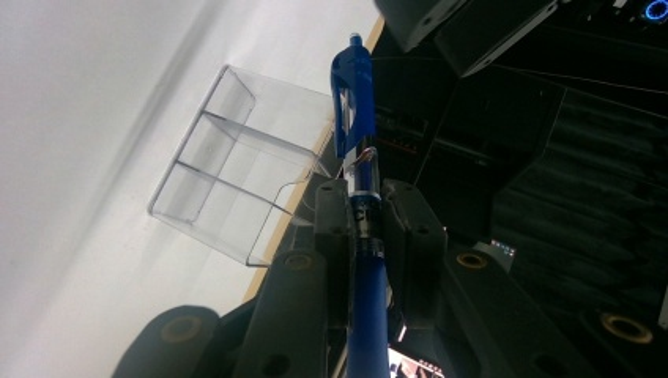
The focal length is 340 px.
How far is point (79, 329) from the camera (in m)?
0.22
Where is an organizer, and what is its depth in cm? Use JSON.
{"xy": [246, 163], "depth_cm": 23.2}
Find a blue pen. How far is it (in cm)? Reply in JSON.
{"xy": [352, 65], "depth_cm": 11.6}
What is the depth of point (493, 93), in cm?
205.7
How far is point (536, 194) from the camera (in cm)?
238.1
